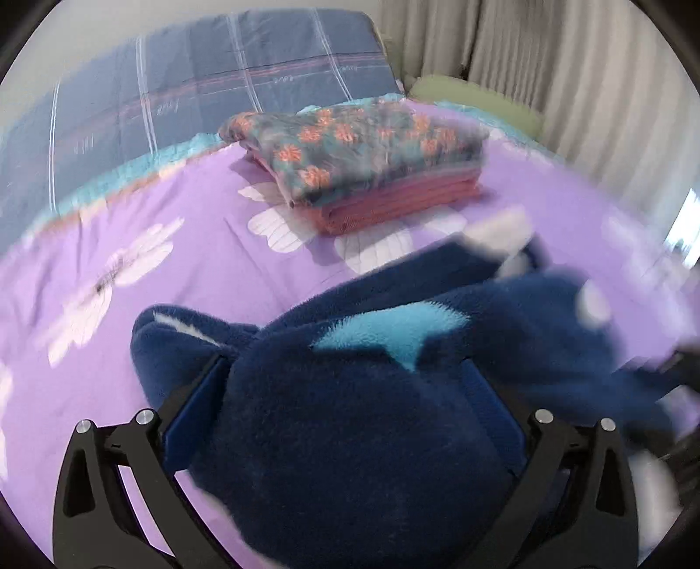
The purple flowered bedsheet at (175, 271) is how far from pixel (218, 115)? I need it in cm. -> 62.1 centimetres
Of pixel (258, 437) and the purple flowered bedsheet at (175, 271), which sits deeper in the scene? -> the purple flowered bedsheet at (175, 271)
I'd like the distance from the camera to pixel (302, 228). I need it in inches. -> 8.0 inches
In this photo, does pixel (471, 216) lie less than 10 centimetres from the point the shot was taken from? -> no
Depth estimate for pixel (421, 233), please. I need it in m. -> 0.202 metres
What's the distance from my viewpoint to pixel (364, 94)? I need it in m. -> 0.754 metres
